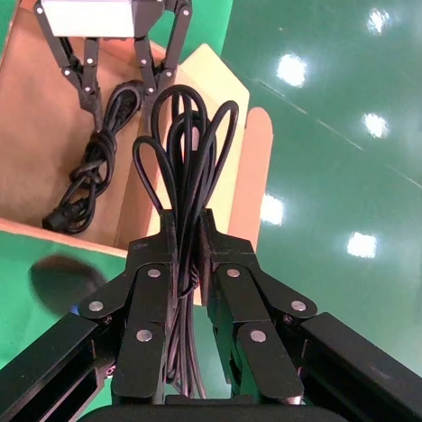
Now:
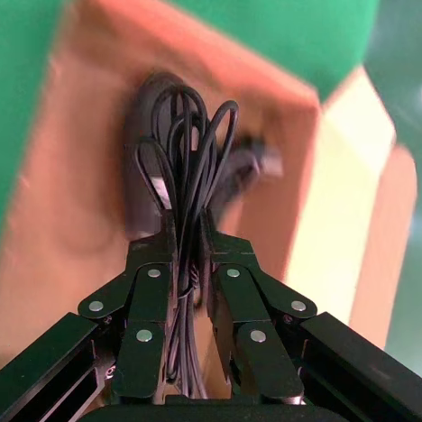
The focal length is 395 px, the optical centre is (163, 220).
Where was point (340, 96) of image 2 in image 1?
[194, 59]
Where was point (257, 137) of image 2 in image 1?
[139, 83]
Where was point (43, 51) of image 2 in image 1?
[2, 22]
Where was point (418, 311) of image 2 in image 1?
[285, 229]
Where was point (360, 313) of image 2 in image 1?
[233, 219]
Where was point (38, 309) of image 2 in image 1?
out of view
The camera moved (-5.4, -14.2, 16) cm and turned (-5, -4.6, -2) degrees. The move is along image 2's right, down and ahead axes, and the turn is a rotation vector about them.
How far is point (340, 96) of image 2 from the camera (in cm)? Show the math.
In image 1: (194, 59)
Lens distortion: small
Without the rotation = (194, 59) rotated by (5, 4.6, 2) degrees = (235, 17)
Disparity in x = 235 − 340 = -105 px
Pixels from centre = 235 − 163 = 72 px
Depth = (focal length × move right − pixels from centre × move ahead) ÷ disparity = (395 × (-5.4) − 72 × 16) ÷ (-105) = (-2133 − 1152) ÷ (-105) = -3285 ÷ (-105) = 31.3 cm
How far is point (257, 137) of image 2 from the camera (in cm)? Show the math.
In image 1: (139, 83)
Lens distortion: small
Without the rotation = (139, 83) rotated by (5, 4.6, 2) degrees = (176, 43)
Disparity in y = 43 − 137 = -94 px
Pixels from centre = 43 − 220 = -177 px
Depth = (focal length × move down − pixels from centre × move ahead) ÷ disparity = (395 × (-14.2) − (-177) × 16) ÷ (-94) = (-5609 − (-2832)) ÷ (-94) = -2777 ÷ (-94) = 29.5 cm
